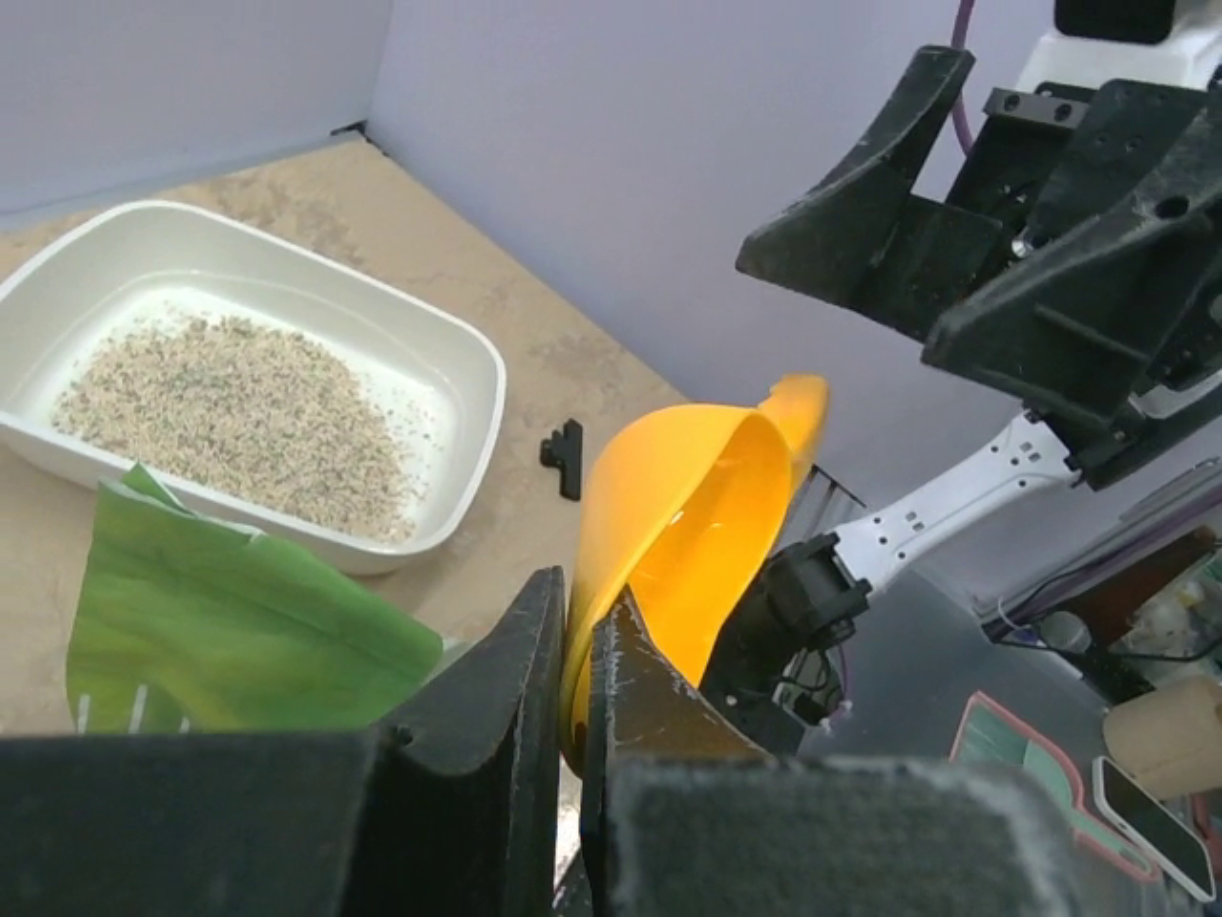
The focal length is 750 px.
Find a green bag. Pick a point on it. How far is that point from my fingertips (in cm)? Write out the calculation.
Where the fingertips would meet: pixel (582, 587), depth ≈ 14.8 cm
Green bag: pixel (214, 629), depth ≈ 26.7 cm
Ahead = object depth - fingertip depth = 26.7 - 14.8 = 11.9 cm
Right of the fingertips ≈ -14.0 cm
Down from the fingertips ≈ 3.5 cm
Straight-line distance = √(ahead² + right² + down²) = √(11.9² + (-14.0)² + 3.5²) = 18.7 cm
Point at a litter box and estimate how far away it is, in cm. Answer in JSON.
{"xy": [146, 262], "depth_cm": 63.7}
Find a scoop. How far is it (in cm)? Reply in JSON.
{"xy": [718, 516], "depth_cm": 20.5}
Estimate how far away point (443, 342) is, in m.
0.706
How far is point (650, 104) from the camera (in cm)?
80.2
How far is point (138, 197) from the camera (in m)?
0.732
